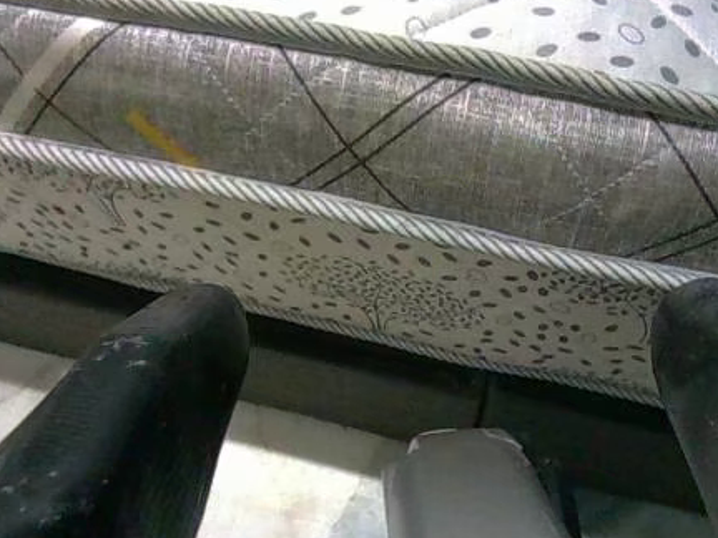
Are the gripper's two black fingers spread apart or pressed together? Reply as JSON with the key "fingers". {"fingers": "spread apart"}
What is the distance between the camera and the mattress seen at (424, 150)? Looks like 10.1 in.
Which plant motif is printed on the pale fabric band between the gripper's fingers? a tree with scattered leaves
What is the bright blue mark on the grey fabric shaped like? The mark on the grey fabric is yellow rather than blue, and it's shaped like a short slanted streak.
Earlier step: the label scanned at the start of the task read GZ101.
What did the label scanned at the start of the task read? The label read GZ101.
